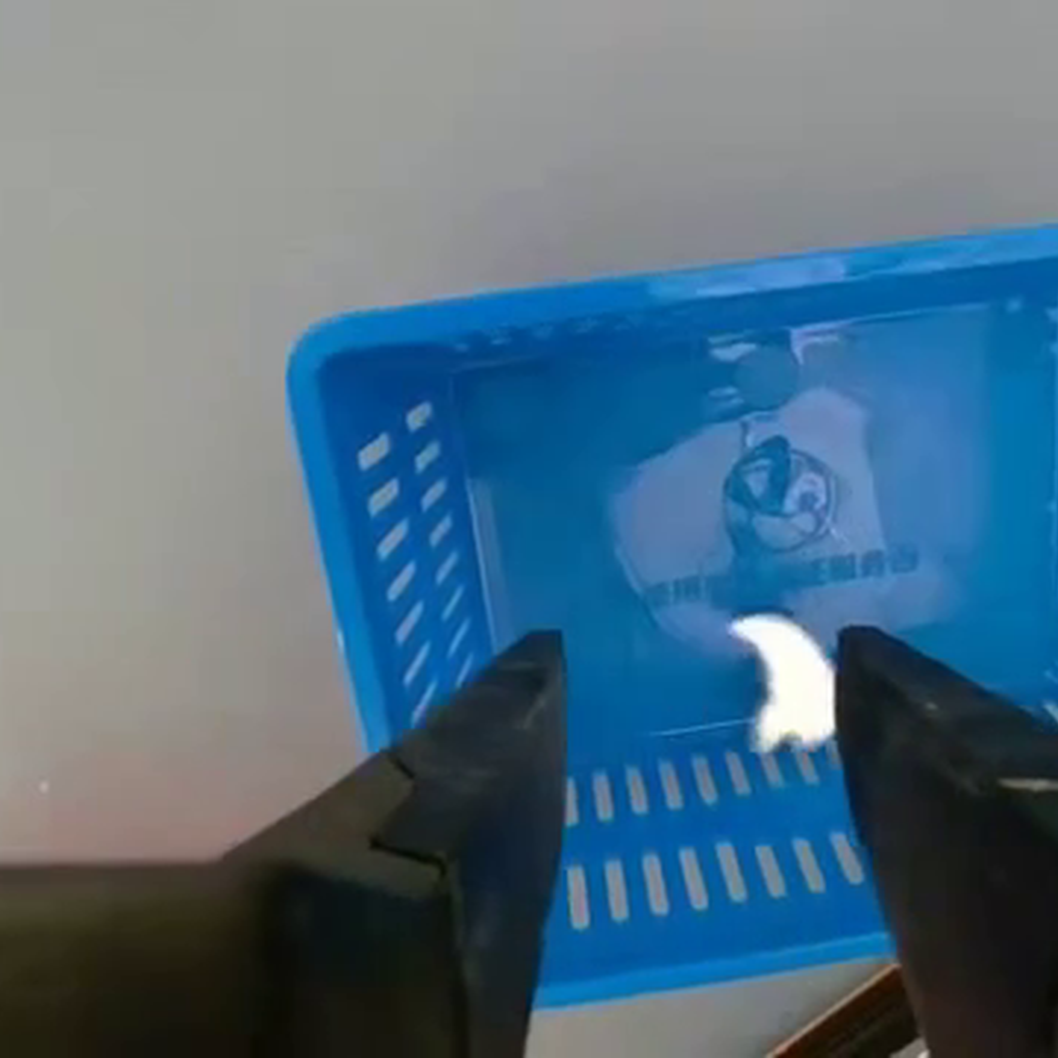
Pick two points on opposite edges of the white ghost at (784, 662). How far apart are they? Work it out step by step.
Actual span ≈ 2.9 cm
Edges: (774, 614), (801, 743)
Span in the image = √((801 − 774)² + (743 − 614)²) = 132 px
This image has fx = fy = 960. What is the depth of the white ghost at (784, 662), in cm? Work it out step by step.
Depth = focal length × actual span ÷ span in the image = 960 × 2.9 ÷ 132 = 21.1 cm
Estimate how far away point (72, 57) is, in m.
0.159
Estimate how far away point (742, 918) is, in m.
0.164
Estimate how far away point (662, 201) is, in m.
0.174
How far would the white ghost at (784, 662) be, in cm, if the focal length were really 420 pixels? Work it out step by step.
Depth = focal length × actual span ÷ span in the image = 420 × 2.9 ÷ 132 = 9.2 cm
